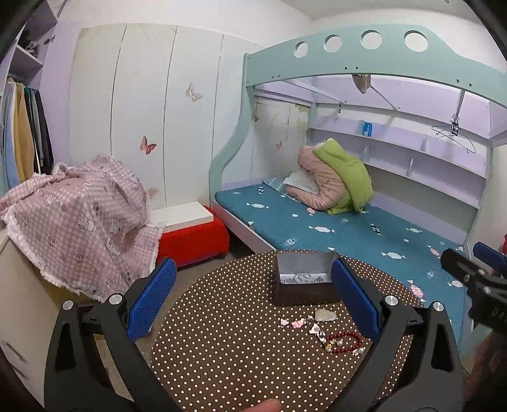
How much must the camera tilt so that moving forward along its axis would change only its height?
~67°

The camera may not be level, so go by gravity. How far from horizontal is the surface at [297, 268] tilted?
~89°

